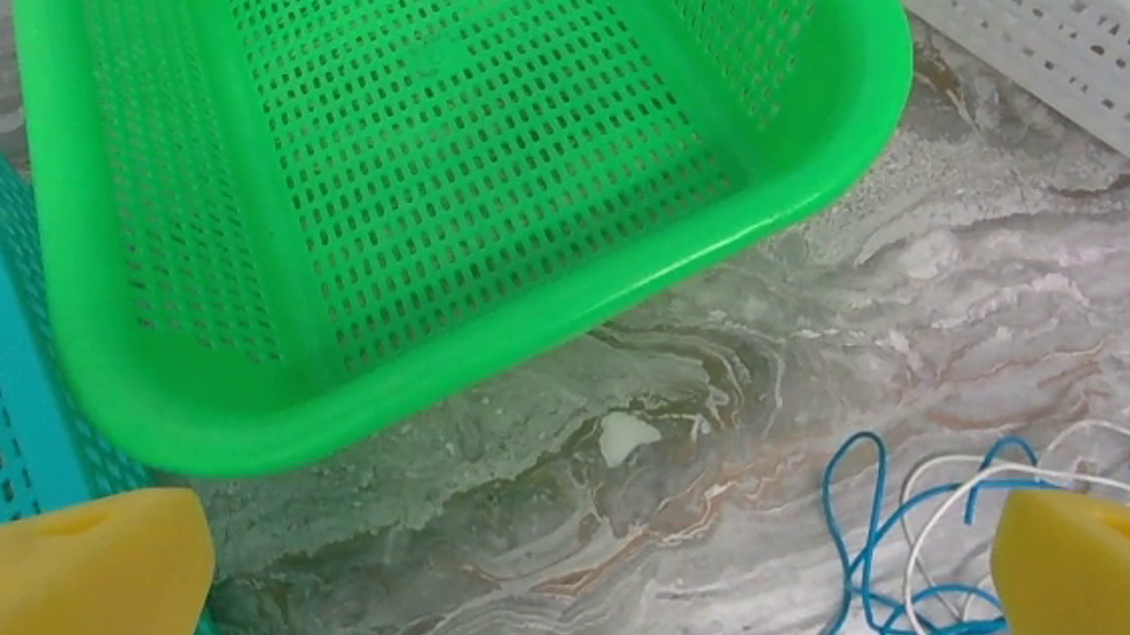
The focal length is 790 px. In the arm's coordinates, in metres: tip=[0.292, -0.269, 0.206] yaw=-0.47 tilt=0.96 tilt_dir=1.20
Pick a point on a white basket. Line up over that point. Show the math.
White basket: pixel (1080, 25)
Spot straight below the gripper: (675, 625)
Offset right in the image ≈ 0.140 m
Offset up in the image ≈ 0.166 m
Image right, in the arm's axes = (cos(yaw), sin(yaw)) = (cos(-0.47), sin(-0.47)) = (0.892, -0.453)
Image up, in the arm's axes = (-sin(yaw), cos(yaw)) = (0.453, 0.892)
Move = offset right * image right + offset up * image up = 0.140 * (0.892, -0.453) + 0.166 * (0.453, 0.892) = (0.200, 0.085) m
Target = tip + move = (0.292, -0.269) + (0.200, 0.085) = (0.492, -0.184) m
Length of the move = sqrt(0.200^2 + 0.085^2) = 0.217 m
Already lined up (within 0.02 m)? 0.217 >= 0.02, so no
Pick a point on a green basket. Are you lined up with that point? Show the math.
Green basket: pixel (423, 55)
Spot straight below the gripper: (675, 625)
Offset right in the image ≈ -0.106 m
Offset up in the image ≈ 0.241 m
Image right, in the arm's axes = (cos(yaw), sin(yaw)) = (cos(-0.47), sin(-0.47)) = (0.892, -0.453)
Image up, in the arm's axes = (-sin(yaw), cos(yaw)) = (0.453, 0.892)
Move = offset right * image right + offset up * image up = -0.106 * (0.892, -0.453) + 0.241 * (0.453, 0.892) = (0.015, 0.263) m
Target = tip + move = (0.292, -0.269) + (0.015, 0.263) = (0.307, -0.006) m
Length of the move = sqrt(0.015^2 + 0.263^2) = 0.263 m
Lined up (within 0.02 m)? 0.263 >= 0.02, so no
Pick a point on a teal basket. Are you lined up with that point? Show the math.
Teal basket: pixel (65, 463)
Spot straight below the gripper: (675, 625)
Offset right in the image ≈ -0.145 m
Offset up in the image ≈ 0.031 m
Image right, in the arm's axes = (cos(yaw), sin(yaw)) = (cos(-0.47), sin(-0.47)) = (0.892, -0.453)
Image up, in the arm's axes = (-sin(yaw), cos(yaw)) = (0.453, 0.892)
Move = offset right * image right + offset up * image up = -0.145 * (0.892, -0.453) + 0.031 * (0.453, 0.892) = (-0.115, 0.093) m
Target = tip + move = (0.292, -0.269) + (-0.115, 0.093) = (0.177, -0.176) m
Length of the move = sqrt((-0.115)^2 + 0.093^2) = 0.148 m
Lined up (within 0.02 m)? 0.148 >= 0.02, so no
